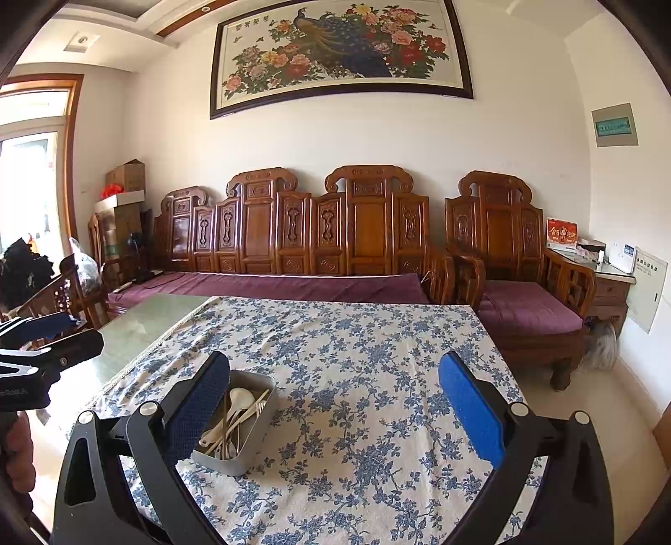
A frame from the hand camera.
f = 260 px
Operator: What depth would a depth sensor at the camera report for the spot at (167, 138)?
Robot: 1.58 m
Operator: What's the depth to the spot at (235, 436)?
Robot: 0.37 m
Operator: Looking from the camera, how much further away is the spot at (185, 171) than the spot at (466, 97)?
Robot: 0.51 m
Operator: the depth at the spot at (161, 253)?
Robot: 1.79 m
Operator: How far does the spot at (401, 407) lie from the point of view of this shot?
Robot: 0.44 m
